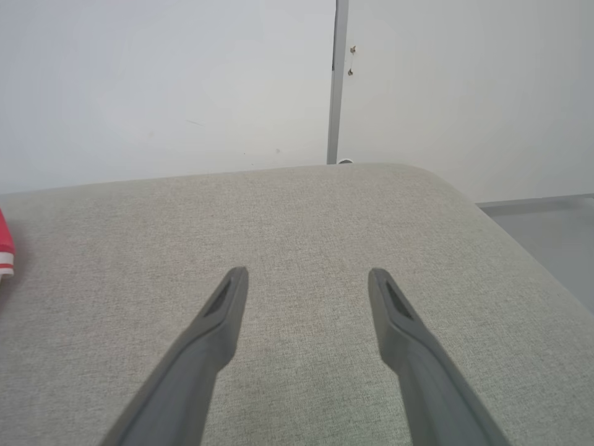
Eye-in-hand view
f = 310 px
**Give the depth of pixel <255, 395> relative to the camera.**
About 187 millimetres.

**pixel <338, 222> vs pixel <13, 161>, which is further away**
Pixel <13, 161>.

**If you measured from the camera, would pixel <187, 191> or pixel <450, 253> be closer?**
Pixel <450, 253>.

**Compute the depth of pixel <348, 330> in camera coordinates.**
About 222 millimetres.

**Could you estimate how far pixel <443, 267> is from the camera?**
About 275 millimetres.

**What's the straight distance from pixel <443, 267> over to pixel <255, 395>?**
About 192 millimetres.

